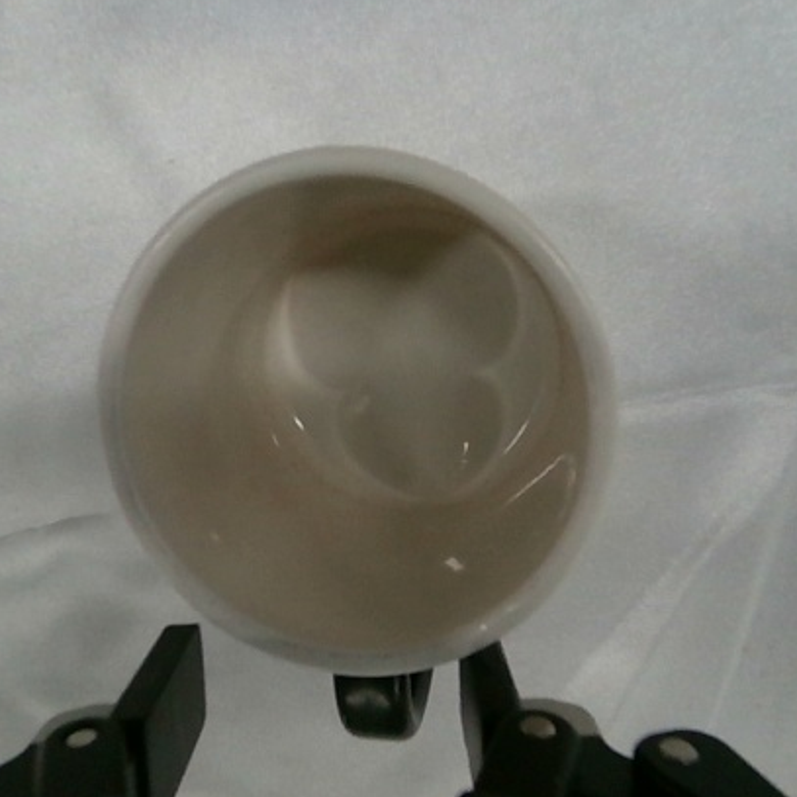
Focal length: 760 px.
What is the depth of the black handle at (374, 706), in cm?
15.9
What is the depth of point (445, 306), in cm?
20.0
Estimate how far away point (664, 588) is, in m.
0.212
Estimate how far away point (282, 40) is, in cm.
20.8
